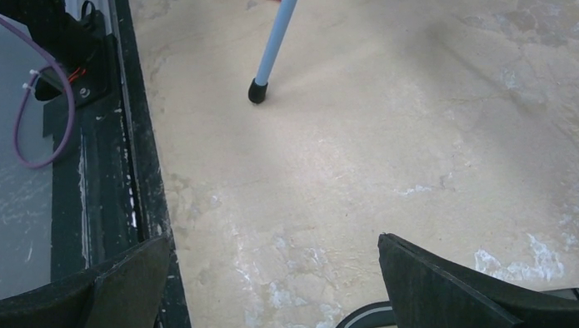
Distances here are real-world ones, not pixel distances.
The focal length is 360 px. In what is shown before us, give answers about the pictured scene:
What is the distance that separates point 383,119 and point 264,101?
135 millimetres

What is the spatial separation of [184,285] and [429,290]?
29.3 cm

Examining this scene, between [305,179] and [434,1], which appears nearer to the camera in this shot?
[305,179]

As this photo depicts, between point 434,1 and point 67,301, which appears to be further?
point 434,1

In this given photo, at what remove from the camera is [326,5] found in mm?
441

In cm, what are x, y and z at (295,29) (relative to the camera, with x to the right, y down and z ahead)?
(0.7, -16.5, 44.0)

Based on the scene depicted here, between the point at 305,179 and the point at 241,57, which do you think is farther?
the point at 241,57

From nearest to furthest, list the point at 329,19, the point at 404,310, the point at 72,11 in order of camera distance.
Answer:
1. the point at 404,310
2. the point at 329,19
3. the point at 72,11

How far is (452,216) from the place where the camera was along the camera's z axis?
297mm

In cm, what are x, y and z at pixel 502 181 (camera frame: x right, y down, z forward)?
(17.2, 1.4, 29.5)

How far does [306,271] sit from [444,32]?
0.909 feet

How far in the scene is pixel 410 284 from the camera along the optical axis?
4.49 inches

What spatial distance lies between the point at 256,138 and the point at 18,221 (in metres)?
0.324

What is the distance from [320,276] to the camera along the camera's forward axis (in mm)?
309

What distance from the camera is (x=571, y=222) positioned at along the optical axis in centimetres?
26.9

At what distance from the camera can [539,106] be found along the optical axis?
311 mm

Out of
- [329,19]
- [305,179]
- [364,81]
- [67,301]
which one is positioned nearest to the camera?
[67,301]

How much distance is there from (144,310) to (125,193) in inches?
12.91

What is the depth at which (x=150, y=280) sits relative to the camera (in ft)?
0.396

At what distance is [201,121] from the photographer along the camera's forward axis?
1.398 feet

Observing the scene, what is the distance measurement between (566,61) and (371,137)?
180 millimetres

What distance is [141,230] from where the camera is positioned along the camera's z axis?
388 mm

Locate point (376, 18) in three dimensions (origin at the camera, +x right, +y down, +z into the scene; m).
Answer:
(0.099, -0.165, 0.408)
